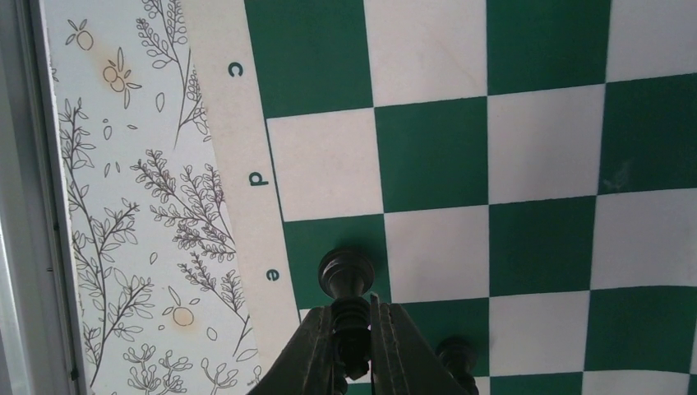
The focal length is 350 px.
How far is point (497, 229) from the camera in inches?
5.00

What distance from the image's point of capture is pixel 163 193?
0.13 metres

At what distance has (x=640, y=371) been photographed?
0.14 metres

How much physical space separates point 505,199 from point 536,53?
0.05 metres

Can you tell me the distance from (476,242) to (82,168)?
5.88 inches

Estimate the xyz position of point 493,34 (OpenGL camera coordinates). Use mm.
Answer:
(45, 52, -110)

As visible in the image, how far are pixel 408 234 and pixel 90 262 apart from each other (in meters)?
0.13

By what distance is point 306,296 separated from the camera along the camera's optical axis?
139 mm

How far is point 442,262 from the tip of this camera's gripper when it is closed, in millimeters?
50

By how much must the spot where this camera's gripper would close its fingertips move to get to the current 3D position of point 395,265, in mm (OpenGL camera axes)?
(15, 10, -38)

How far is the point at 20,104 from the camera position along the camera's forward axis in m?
0.13

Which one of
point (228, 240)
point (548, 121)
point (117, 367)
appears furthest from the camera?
point (117, 367)

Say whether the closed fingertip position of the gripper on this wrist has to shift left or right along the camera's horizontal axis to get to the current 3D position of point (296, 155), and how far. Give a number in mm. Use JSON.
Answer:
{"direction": "left", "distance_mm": 21}

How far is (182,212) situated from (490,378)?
140 mm

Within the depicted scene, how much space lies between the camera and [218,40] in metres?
0.12

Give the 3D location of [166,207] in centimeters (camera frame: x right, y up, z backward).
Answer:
(-7.0, -0.3, -13.4)

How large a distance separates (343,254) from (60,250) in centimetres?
12.3

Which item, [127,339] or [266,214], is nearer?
[266,214]

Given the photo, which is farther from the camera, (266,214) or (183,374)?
(183,374)

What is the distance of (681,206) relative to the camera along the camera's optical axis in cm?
12.1

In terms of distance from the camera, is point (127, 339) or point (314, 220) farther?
point (127, 339)

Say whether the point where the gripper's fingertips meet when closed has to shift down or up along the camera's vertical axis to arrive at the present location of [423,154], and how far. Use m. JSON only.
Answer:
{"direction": "up", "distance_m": 0.050}

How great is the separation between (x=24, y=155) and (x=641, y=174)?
0.736 feet

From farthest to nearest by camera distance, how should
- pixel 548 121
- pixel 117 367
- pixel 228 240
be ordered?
pixel 117 367, pixel 228 240, pixel 548 121

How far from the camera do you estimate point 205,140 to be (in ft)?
0.41

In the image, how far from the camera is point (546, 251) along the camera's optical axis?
0.13 metres

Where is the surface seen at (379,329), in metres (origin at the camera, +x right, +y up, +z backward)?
(0.006, -0.027, -0.073)
